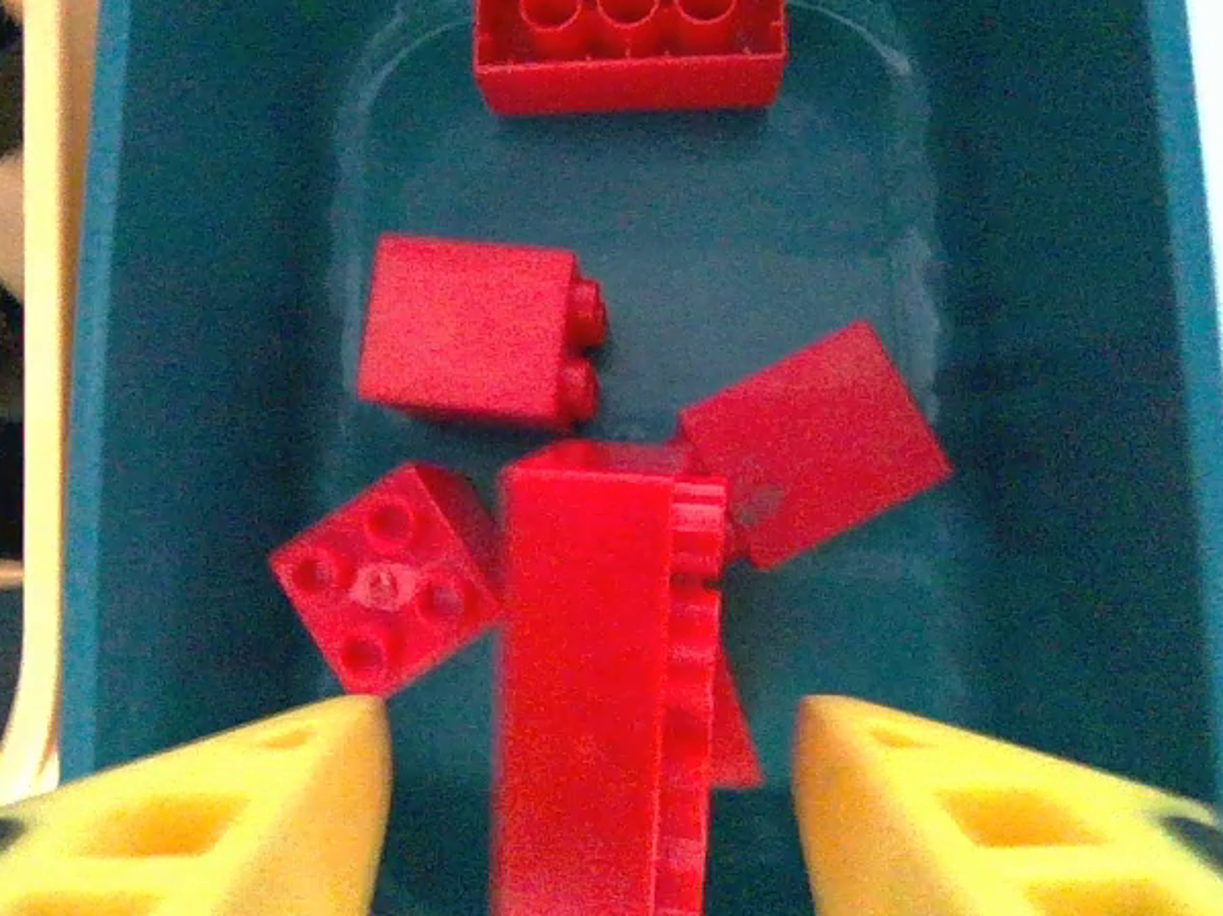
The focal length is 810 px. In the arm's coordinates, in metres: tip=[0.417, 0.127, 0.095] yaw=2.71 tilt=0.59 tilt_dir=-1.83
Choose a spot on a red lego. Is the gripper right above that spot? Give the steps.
Red lego: at (389, 579)
Going straight down, the gripper lands at: (594, 733)
Gap right in the picture ≈ -0.039 m
Gap up in the picture ≈ 0.016 m
Picture right, in the arm's axes = (cos(yaw), sin(yaw)) = (cos(2.71), sin(2.71)) = (-0.908, 0.418)
Picture up, in the arm's axes = (-sin(yaw), cos(yaw)) = (-0.418, -0.908)
Move = gap right × picture right + gap up × picture up = -0.039 × (-0.908, 0.418) + 0.016 × (-0.418, -0.908) = (0.029, -0.031) m
Target = tip + move = (0.417, 0.127) + (0.029, -0.031) = (0.446, 0.096) m
Distance to move = √(0.029² + (-0.031)²) = 0.042 m
Lined up (within 0.02 m)? 0.042 ≥ 0.02, so no
